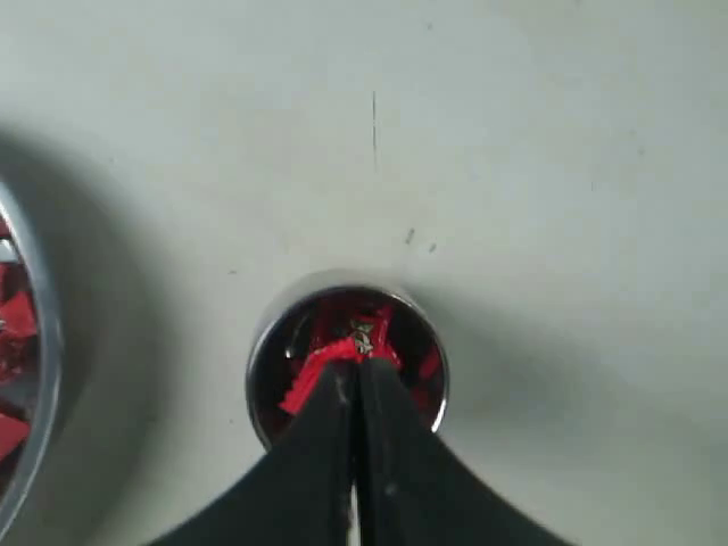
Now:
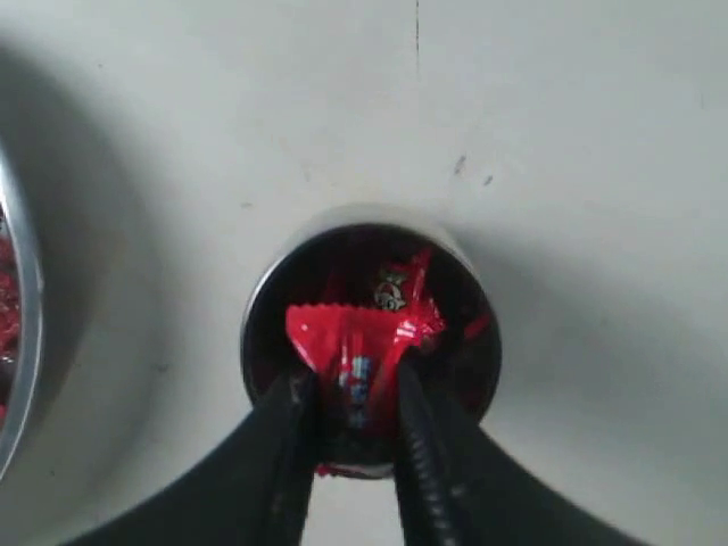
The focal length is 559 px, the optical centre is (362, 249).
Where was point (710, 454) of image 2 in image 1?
[620, 464]
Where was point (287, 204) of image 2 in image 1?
[269, 270]
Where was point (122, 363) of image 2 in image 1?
[122, 415]
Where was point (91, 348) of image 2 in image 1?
[94, 403]
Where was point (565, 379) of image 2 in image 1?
[502, 407]
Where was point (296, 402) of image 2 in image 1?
on the gripper
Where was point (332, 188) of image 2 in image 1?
[307, 256]
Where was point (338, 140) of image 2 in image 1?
[311, 217]
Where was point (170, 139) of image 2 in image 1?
[169, 219]
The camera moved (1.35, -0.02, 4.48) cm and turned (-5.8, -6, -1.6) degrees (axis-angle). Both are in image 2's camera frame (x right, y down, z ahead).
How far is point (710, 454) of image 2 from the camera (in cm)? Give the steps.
Same point in image 1: (620, 464)
Lens distortion: small
With the camera's turn undone = (620, 464) rotated by (5.8, 6, 1.6) degrees = (679, 419)
Shift in y = 419 - 454 = -35 px
Pixels from centre = 419 - 249 = 170 px
Depth = (focal length * move down - pixels from centre * move ahead) / shift = (559 * (-0.02) - 170 * 4.48) / (-35) = (-11.18 - 761.6) / (-35) = -772.78 / (-35) = 22.1 cm
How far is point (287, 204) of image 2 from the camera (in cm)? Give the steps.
Same point in image 1: (269, 270)
Lens distortion: small
With the camera's turn undone = (269, 270) rotated by (5.8, 6, 1.6) degrees = (329, 212)
Shift in x = 329 - 287 = 42 px
Pixels from centre = 329 - 362 = -33 px
Depth = (focal length * move right - pixels from centre * move ahead) / shift = (559 * 1.35 - (-33) * 4.48) / 42 = (754.65 - (-147.84)) / 42 = 902.49 / 42 = 21.5 cm
